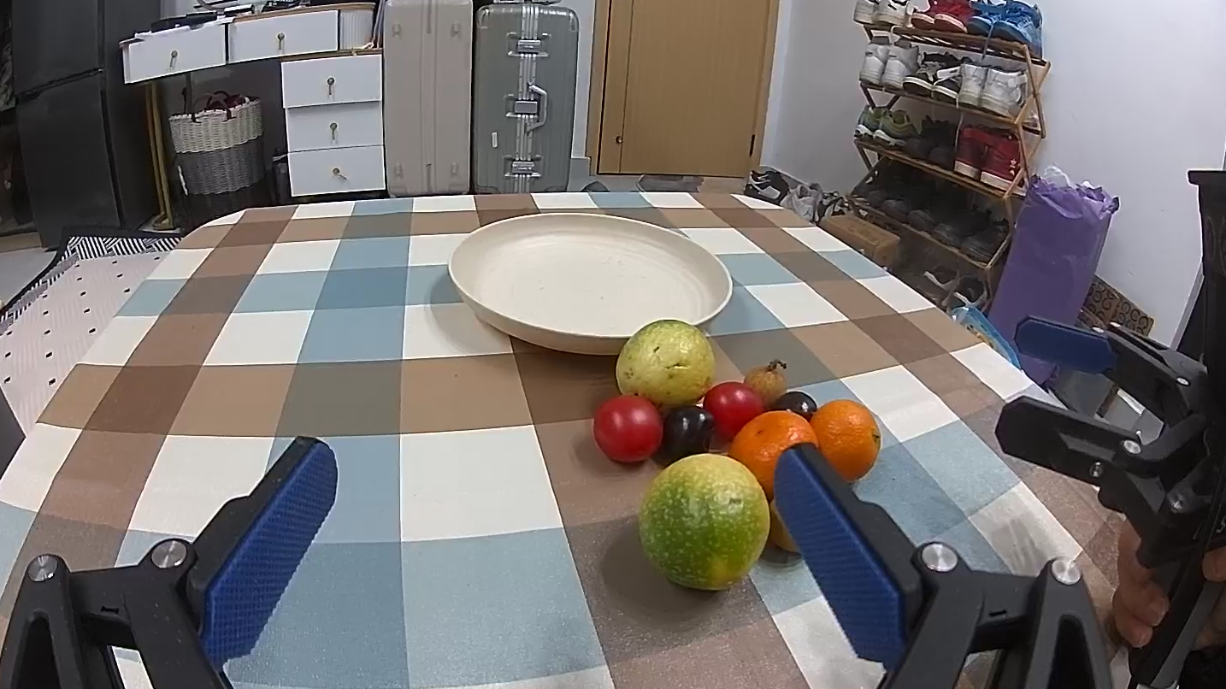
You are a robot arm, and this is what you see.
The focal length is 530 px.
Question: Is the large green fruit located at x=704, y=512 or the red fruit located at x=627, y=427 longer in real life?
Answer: The large green fruit.

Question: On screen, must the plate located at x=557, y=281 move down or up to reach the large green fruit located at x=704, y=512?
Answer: Down.

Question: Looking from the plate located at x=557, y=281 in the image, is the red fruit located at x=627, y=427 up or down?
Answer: Down.

